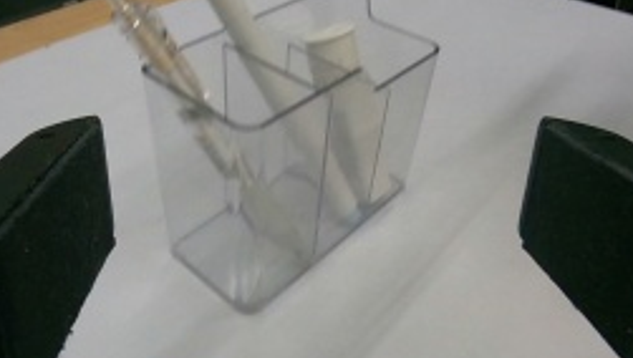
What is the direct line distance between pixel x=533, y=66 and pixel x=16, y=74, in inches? Roughly 15.2 inches in a straight line.
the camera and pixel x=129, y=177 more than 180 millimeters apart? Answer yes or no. Yes.
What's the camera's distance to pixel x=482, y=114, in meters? Roughly 0.378 meters.
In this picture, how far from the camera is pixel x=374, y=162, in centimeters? 26.2 centimeters.
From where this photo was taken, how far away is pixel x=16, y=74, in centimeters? Pixel x=16, y=74 sits about 38.1 centimeters away.
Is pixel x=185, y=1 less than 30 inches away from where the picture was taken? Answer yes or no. Yes.
